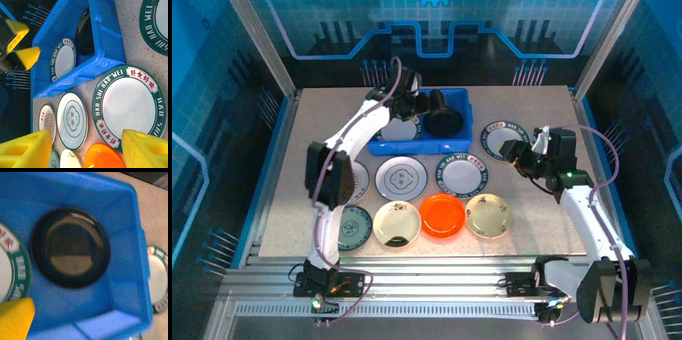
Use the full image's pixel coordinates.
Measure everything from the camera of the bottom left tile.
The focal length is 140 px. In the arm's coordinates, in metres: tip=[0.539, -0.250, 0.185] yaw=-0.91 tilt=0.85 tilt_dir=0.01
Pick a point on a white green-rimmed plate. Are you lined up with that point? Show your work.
White green-rimmed plate: at (1, 266)
Going straight down, the gripper lands at: (47, 289)
Gap right in the image: about -0.066 m
Gap up in the image: about 0.035 m
Image right, in the arm's axes = (cos(yaw), sin(yaw)) = (cos(-0.91), sin(-0.91)) = (0.614, -0.790)
Image up, in the arm's axes = (-sin(yaw), cos(yaw)) = (0.790, 0.614)
Move = gap right * image right + gap up * image up = -0.066 * (0.614, -0.790) + 0.035 * (0.790, 0.614) = (-0.013, 0.074) m
New position = tip + move = (0.539, -0.250) + (-0.013, 0.074) = (0.526, -0.176) m
Distance to move = sqrt((-0.013)^2 + 0.074^2) = 0.075 m
Lined up (within 0.02 m)? 0.075 >= 0.02, so no
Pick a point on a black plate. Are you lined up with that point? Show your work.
Black plate: at (70, 247)
Going straight down, the gripper lands at: (47, 289)
Gap right in the image: about 0.035 m
Gap up in the image: about 0.076 m
Image right, in the arm's axes = (cos(yaw), sin(yaw)) = (cos(-0.91), sin(-0.91)) = (0.614, -0.790)
Image up, in the arm's axes = (-sin(yaw), cos(yaw)) = (0.790, 0.614)
Move = gap right * image right + gap up * image up = 0.035 * (0.614, -0.790) + 0.076 * (0.790, 0.614) = (0.082, 0.019) m
New position = tip + move = (0.539, -0.250) + (0.082, 0.019) = (0.621, -0.231) m
Distance to move = sqrt(0.082^2 + 0.019^2) = 0.084 m
Lined up (within 0.02 m)? 0.084 >= 0.02, so no
